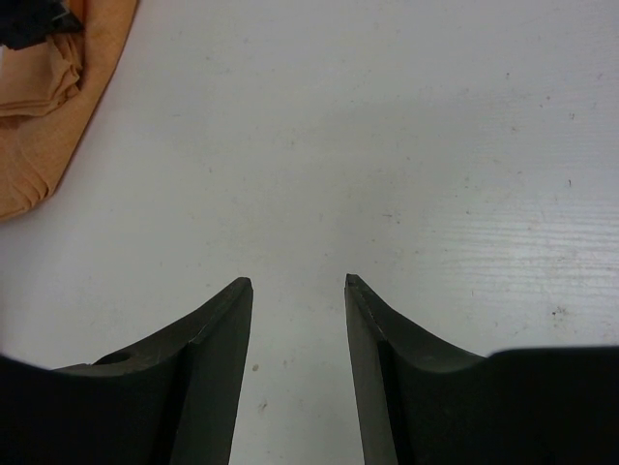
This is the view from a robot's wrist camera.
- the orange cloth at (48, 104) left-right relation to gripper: left
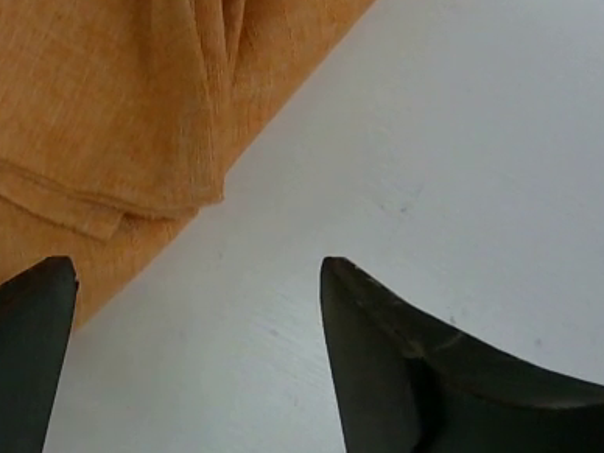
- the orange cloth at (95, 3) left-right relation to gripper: left
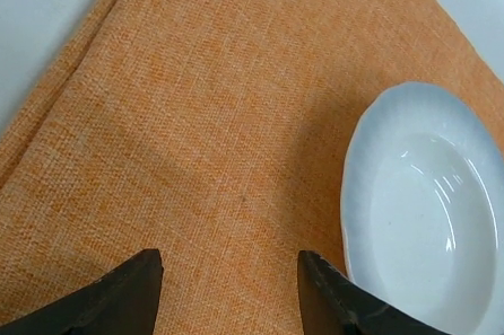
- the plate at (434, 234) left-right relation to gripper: right
